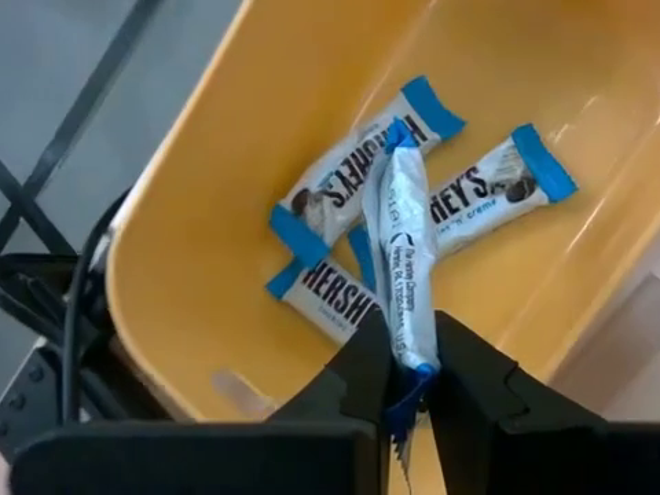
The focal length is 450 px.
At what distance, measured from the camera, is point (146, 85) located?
4.266ft

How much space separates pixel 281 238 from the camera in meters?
0.198

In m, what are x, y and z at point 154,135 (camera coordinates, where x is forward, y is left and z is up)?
(1.280, 0.484, 0.311)

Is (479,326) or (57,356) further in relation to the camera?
(57,356)

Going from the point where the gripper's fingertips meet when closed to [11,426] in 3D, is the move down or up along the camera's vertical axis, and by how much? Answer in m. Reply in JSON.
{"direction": "down", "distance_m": 0.076}

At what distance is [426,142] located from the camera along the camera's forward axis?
0.184 metres

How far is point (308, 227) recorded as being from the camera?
0.622 ft

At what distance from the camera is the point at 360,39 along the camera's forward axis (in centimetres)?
18.5

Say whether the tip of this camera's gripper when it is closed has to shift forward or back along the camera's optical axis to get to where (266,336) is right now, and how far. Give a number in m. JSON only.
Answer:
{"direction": "forward", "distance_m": 0.074}

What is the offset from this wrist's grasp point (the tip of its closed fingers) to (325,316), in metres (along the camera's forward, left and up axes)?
(0.084, 0.021, -0.010)

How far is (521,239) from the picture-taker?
0.175 metres

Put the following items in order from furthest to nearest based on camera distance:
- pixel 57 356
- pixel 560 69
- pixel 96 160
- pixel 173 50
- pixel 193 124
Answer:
pixel 96 160
pixel 173 50
pixel 57 356
pixel 560 69
pixel 193 124

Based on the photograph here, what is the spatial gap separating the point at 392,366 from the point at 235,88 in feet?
0.380

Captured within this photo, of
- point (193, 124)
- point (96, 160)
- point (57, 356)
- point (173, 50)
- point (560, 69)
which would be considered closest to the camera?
point (193, 124)

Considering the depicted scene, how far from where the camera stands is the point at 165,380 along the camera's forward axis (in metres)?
0.148

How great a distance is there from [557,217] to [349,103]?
0.101 m

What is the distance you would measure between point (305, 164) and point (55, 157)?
149.7 centimetres

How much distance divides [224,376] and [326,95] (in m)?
0.119

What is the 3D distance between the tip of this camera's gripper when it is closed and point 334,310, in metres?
0.086

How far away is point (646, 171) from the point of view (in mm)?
155

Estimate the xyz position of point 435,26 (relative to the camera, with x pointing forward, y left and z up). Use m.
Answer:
(0.193, -0.046, 0.097)

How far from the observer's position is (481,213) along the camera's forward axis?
0.170m

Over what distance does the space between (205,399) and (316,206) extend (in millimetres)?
84

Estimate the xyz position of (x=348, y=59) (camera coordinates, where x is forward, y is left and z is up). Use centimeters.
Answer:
(18.7, -0.8, 7.9)

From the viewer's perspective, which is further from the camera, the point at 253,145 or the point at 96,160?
the point at 96,160

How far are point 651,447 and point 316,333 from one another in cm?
16.7

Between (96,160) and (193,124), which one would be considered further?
(96,160)
